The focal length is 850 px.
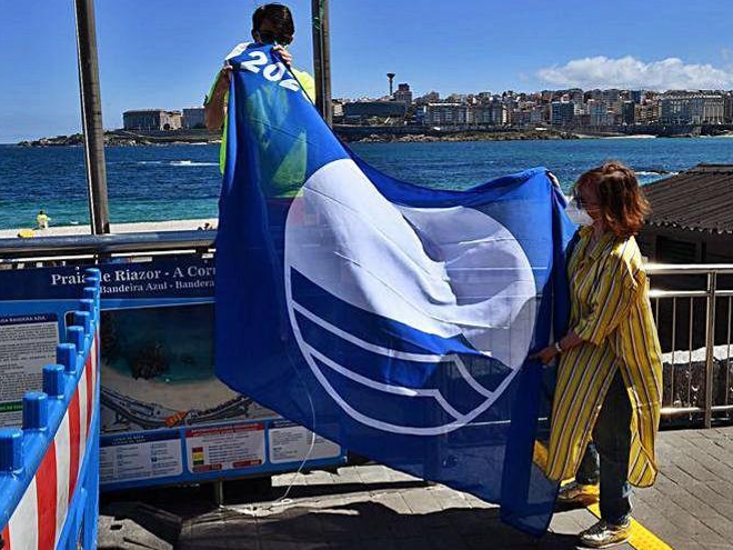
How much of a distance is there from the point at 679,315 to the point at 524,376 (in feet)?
27.2

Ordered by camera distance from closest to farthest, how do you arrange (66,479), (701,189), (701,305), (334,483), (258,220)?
(66,479), (258,220), (334,483), (701,305), (701,189)

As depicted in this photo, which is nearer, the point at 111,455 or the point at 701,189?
the point at 111,455

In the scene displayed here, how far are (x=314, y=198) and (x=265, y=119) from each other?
45 cm

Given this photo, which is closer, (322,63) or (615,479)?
(615,479)

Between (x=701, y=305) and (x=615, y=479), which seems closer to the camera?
(x=615, y=479)

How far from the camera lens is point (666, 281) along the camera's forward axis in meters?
11.7

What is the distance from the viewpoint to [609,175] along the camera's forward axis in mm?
4026

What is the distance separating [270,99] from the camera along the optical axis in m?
4.13

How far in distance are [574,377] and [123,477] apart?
245cm

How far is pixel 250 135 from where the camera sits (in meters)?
4.07

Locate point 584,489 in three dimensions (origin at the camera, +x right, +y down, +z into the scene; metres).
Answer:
(1.26, 1.24, 4.89)

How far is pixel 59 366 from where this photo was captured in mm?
2526

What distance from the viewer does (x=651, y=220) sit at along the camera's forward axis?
12.8 metres

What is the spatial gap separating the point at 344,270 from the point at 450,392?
0.78m

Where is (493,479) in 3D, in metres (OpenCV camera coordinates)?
(0.62, 1.00, 4.16)

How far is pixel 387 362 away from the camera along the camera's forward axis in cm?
402

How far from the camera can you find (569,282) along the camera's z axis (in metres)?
4.23

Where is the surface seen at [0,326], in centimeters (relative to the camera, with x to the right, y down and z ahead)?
(-181, 25, 428)

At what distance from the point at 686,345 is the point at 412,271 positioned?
780cm

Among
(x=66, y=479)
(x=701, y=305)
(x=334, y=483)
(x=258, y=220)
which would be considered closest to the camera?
(x=66, y=479)

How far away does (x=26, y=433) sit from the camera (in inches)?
82.1

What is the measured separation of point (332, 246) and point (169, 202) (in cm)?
7688
